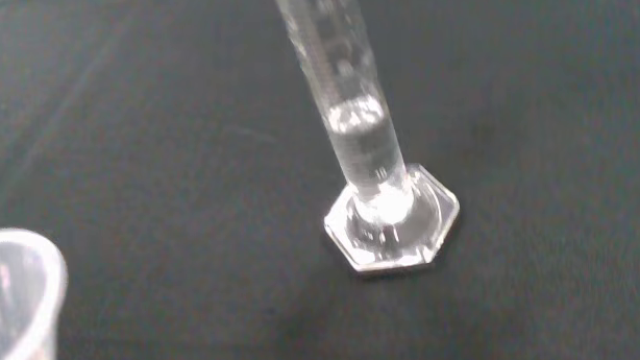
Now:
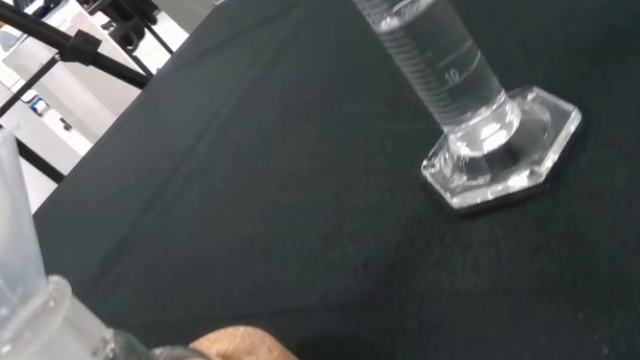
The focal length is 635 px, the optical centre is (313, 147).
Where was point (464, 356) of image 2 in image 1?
out of view
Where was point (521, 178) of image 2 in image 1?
[415, 255]
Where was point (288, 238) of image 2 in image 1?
[184, 265]
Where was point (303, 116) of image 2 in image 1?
[183, 123]
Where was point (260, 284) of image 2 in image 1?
[158, 311]
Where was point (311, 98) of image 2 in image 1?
[189, 103]
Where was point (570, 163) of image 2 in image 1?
[450, 246]
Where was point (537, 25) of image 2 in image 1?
[416, 97]
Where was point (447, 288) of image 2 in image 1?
[353, 346]
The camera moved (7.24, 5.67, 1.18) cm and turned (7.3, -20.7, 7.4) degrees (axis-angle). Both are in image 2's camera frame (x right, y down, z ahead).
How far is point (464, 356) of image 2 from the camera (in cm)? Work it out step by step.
Same point in image 1: out of view, so can't triangulate
Estimated depth: about 18.8 cm
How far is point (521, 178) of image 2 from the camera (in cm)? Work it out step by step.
Same point in image 1: (415, 255)
Lens distortion: small
Without the rotation = (415, 255) rotated by (-7.3, 20.7, -7.4) degrees = (707, 330)
Parallax in x = 707 - 521 = 186 px
Pixels from centre = 707 - 313 = 394 px
Depth = (focal length * move right - pixels from centre * move ahead) / parallax = (635 * 7.24 - 394 * 1.18) / 186 = (4597.4 - 464.92) / 186 = 4132.48 / 186 = 22.2 cm
